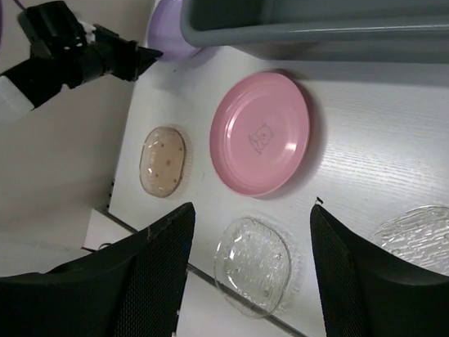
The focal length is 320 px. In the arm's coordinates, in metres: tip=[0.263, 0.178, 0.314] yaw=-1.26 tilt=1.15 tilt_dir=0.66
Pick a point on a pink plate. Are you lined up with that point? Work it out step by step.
Pink plate: at (259, 134)
Spot straight below the gripper: (411, 216)
Error right in the image ≈ -0.223 m
Error up in the image ≈ 0.134 m
Image right, in the arm's axes = (cos(yaw), sin(yaw)) = (cos(-1.26), sin(-1.26)) = (0.306, -0.952)
Image up, in the arm's axes = (-sin(yaw), cos(yaw)) = (0.952, 0.306)
Move = error right × image right + error up × image up = -0.223 × (0.306, -0.952) + 0.134 × (0.952, 0.306) = (0.059, 0.253) m
Goal = tip + move = (0.263, 0.178) + (0.059, 0.253) = (0.322, 0.431) m
Distance to move = √(0.059² + 0.253²) = 0.260 m
Lined up (within 0.02 m)? 0.260 ≥ 0.02, so no
